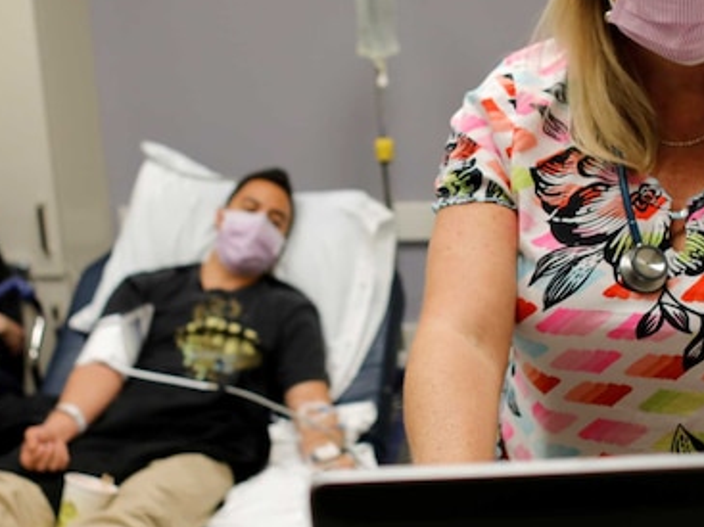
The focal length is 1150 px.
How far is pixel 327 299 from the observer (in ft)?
10.5

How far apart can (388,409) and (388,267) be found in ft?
1.38

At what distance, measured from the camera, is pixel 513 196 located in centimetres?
115

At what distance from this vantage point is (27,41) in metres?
3.36

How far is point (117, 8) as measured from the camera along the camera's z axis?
3763 millimetres

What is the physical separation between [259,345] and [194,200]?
2.19 ft

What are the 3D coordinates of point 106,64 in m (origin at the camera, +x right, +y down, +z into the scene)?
(-0.79, -0.65, 3.81)

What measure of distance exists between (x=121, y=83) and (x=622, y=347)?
2.98m

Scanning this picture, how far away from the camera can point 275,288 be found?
306 centimetres

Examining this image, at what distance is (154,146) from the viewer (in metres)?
3.54

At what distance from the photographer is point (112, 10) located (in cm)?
377

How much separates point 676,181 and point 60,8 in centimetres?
277

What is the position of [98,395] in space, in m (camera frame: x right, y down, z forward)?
(-0.61, 0.32, 2.82)

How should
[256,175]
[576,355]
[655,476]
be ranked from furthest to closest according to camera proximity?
1. [256,175]
2. [576,355]
3. [655,476]

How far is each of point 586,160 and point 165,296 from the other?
209 cm

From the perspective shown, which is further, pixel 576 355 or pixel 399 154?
pixel 399 154

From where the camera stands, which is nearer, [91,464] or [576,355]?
[576,355]

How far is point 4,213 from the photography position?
11.4ft

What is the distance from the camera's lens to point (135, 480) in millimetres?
2517

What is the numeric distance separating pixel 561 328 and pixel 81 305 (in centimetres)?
244

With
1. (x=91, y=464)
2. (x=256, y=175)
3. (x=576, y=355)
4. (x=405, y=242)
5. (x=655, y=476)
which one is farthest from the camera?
(x=405, y=242)

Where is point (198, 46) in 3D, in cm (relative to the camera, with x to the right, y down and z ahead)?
(-49, -70, 375)

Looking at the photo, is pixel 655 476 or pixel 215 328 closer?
pixel 655 476
